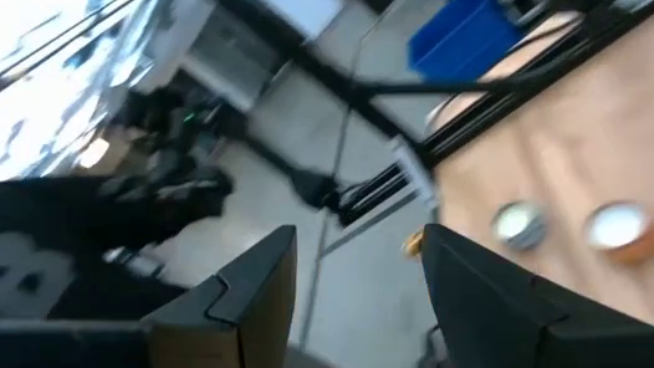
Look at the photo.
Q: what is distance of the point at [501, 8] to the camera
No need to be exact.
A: ~2.1 m.
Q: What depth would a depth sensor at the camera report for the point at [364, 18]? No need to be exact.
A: ~4.8 m.
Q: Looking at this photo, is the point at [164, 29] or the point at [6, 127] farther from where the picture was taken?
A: The point at [164, 29].
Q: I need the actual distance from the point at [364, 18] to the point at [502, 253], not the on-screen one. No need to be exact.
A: ~4.8 m.
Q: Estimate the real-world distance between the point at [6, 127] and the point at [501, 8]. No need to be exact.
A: ~4.0 m.
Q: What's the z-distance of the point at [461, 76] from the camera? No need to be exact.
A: ~2.2 m.
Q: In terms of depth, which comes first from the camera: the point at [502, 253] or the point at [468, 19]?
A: The point at [502, 253].
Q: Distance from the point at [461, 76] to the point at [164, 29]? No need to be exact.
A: ~3.7 m.
